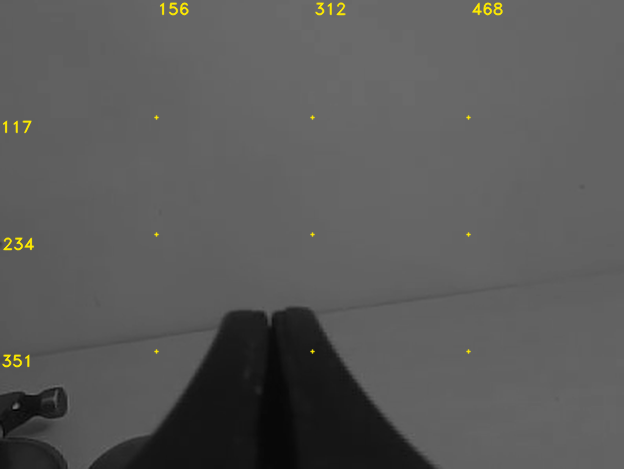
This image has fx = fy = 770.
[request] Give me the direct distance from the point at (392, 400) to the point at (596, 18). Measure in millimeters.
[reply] 326 millimetres
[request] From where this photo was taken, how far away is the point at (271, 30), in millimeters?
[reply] 628 millimetres
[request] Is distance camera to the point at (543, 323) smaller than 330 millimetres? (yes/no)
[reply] no
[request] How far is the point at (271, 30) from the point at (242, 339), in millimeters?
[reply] 554 millimetres
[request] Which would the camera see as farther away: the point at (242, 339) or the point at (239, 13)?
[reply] the point at (239, 13)
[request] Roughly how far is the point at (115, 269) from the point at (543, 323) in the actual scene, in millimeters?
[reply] 389 millimetres
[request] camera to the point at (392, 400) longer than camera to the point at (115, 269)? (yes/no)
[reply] no
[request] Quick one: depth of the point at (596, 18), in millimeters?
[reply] 596 millimetres
